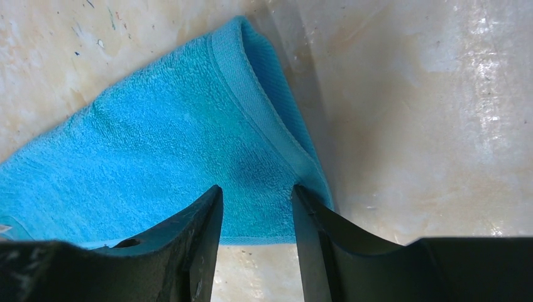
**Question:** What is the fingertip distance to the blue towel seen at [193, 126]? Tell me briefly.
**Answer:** roughly 54 millimetres

